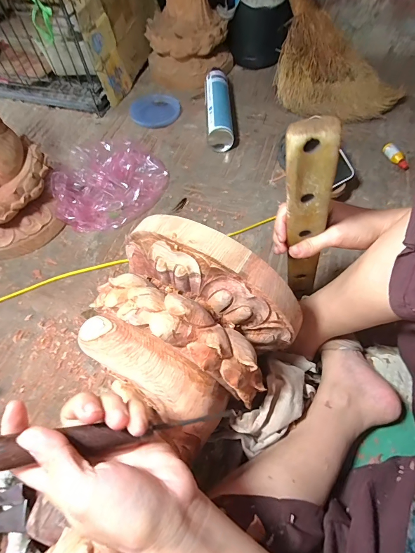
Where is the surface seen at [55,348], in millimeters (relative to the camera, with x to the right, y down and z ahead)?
(-268, 127, 537)

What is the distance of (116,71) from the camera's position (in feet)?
2.775

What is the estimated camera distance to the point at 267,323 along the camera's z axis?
1.123ft

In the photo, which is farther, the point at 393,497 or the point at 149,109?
the point at 149,109

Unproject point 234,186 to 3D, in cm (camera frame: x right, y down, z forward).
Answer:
(6.2, -20.8, 70.7)

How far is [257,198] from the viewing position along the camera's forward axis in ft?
2.244

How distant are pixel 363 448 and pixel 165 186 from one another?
62.0 cm

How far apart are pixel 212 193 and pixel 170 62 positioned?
488mm

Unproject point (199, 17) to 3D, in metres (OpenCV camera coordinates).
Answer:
(-0.022, -0.695, 0.817)

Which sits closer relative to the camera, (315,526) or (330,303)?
(315,526)

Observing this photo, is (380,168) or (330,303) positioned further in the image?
(380,168)

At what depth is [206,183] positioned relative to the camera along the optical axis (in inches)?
28.03

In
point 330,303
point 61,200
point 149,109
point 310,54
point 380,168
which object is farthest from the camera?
point 149,109

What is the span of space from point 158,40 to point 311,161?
2.750 ft

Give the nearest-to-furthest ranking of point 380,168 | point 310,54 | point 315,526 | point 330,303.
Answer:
point 315,526 < point 330,303 < point 380,168 < point 310,54

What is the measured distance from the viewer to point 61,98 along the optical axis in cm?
91.7

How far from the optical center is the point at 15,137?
591 millimetres

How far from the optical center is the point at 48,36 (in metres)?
0.709

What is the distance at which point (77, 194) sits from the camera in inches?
25.68

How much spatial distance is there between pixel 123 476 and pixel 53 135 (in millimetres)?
919

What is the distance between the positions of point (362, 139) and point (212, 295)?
68.2 centimetres

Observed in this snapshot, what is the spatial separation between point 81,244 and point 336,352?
536 millimetres

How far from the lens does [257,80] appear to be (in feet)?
3.005
